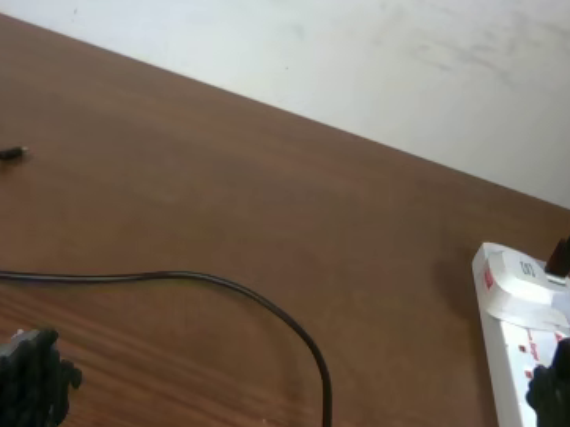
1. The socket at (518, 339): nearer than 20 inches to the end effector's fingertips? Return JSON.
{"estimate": true}
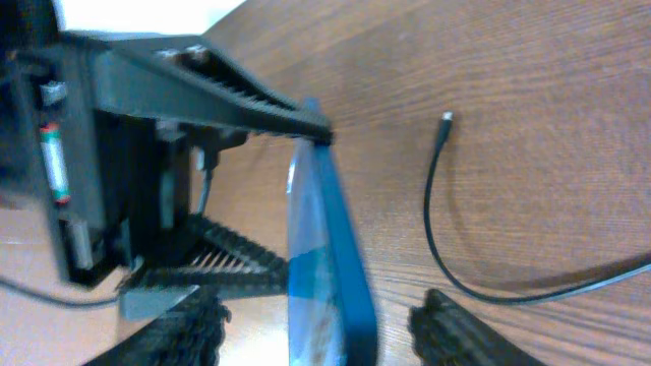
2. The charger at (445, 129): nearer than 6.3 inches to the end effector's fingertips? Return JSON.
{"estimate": false}
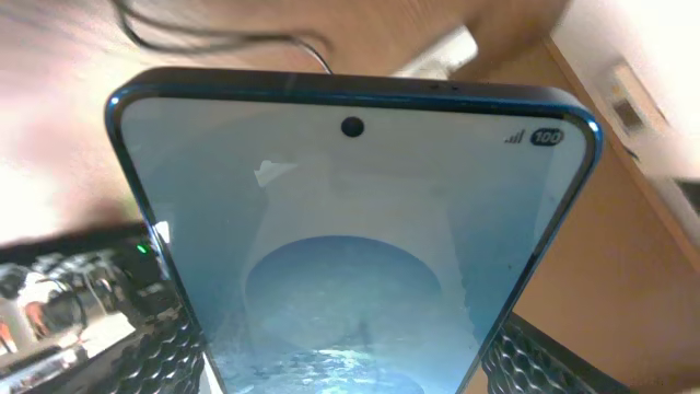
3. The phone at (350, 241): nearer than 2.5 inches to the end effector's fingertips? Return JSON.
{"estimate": true}
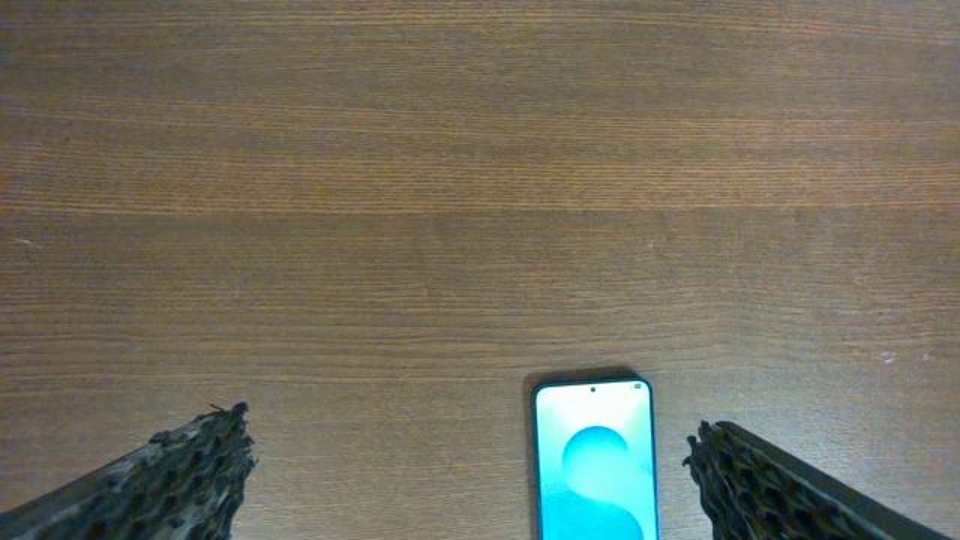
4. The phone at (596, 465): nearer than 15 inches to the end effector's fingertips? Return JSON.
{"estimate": true}
